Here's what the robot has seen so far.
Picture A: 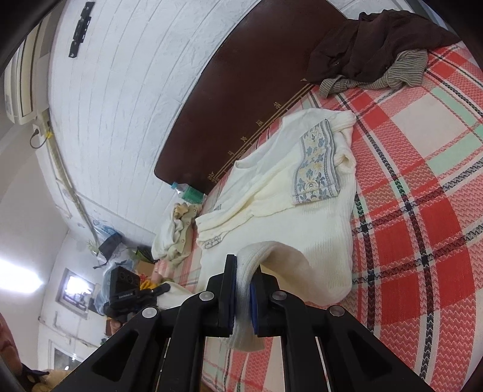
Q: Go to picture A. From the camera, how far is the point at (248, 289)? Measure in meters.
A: 0.094
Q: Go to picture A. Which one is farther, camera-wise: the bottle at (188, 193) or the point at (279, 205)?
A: bottle at (188, 193)
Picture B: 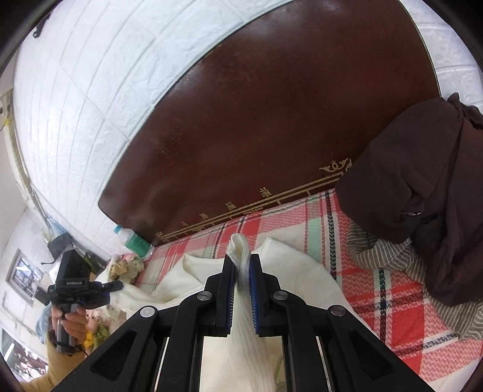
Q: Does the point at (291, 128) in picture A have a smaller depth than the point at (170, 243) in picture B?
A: Yes
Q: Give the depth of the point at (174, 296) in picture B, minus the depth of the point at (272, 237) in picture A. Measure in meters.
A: 0.049
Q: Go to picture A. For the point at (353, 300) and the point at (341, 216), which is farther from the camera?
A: point at (341, 216)
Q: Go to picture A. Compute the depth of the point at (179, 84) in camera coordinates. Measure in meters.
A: 0.426
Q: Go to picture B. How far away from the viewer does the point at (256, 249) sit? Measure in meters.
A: 0.256
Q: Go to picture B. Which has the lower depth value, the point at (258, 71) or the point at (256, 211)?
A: point at (258, 71)
